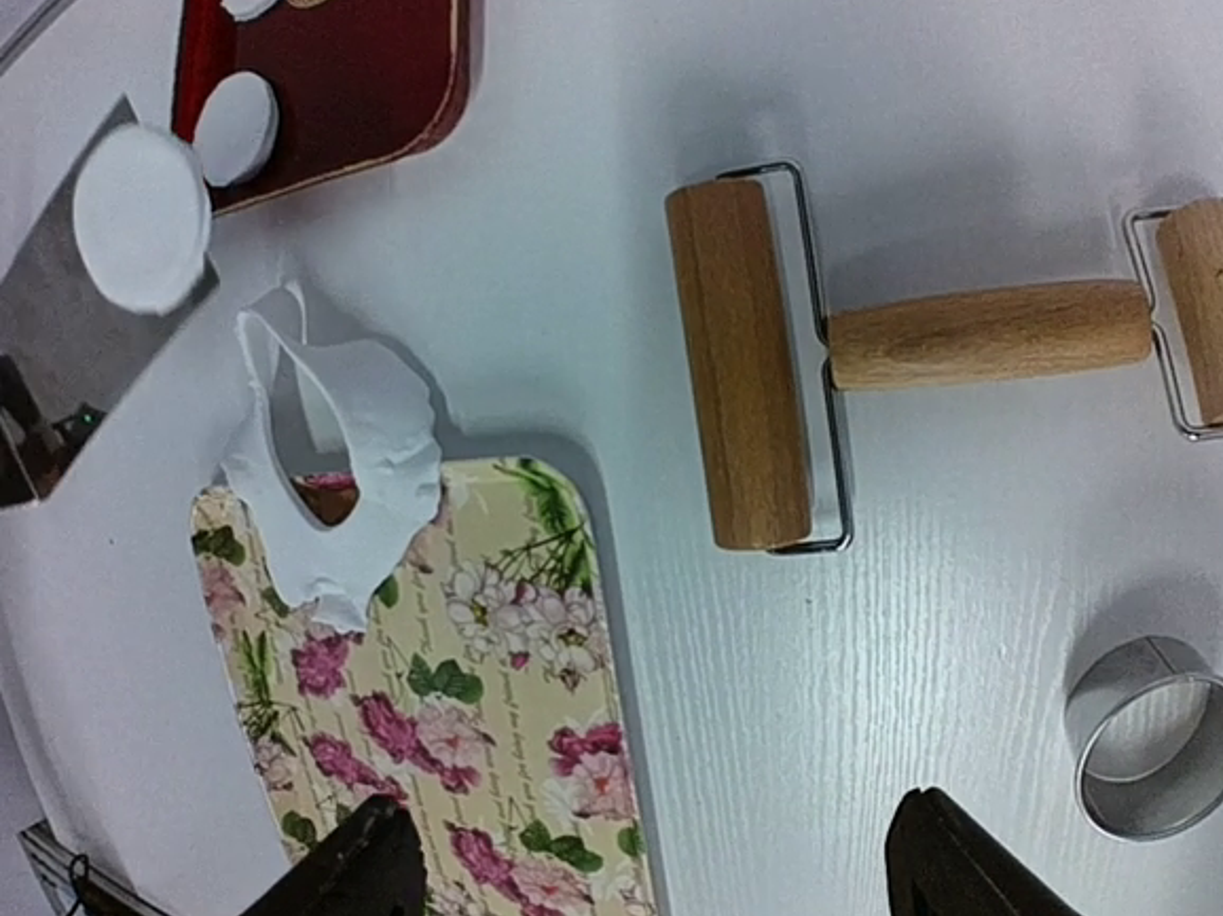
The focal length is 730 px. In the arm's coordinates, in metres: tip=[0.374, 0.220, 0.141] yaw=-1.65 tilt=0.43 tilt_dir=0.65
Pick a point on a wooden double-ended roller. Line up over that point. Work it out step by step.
Wooden double-ended roller: pixel (987, 333)
Where the gripper would land: (799, 563)
Error right in the picture ≈ 0.052 m
Error up in the picture ≈ 0.072 m
Picture right, in the arm's axes = (cos(yaw), sin(yaw)) = (cos(-1.65), sin(-1.65)) = (-0.079, -0.997)
Picture up, in the arm's axes = (-sin(yaw), cos(yaw)) = (0.997, -0.079)
Move = error right × picture right + error up × picture up = 0.052 × (-0.079, -0.997) + 0.072 × (0.997, -0.079) = (0.068, -0.058) m
Target = tip + move = (0.374, 0.220) + (0.068, -0.058) = (0.442, 0.162) m
Distance to move = √(0.068² + (-0.058)²) = 0.089 m
Already lined up (within 0.02 m)? 0.089 ≥ 0.02, so no
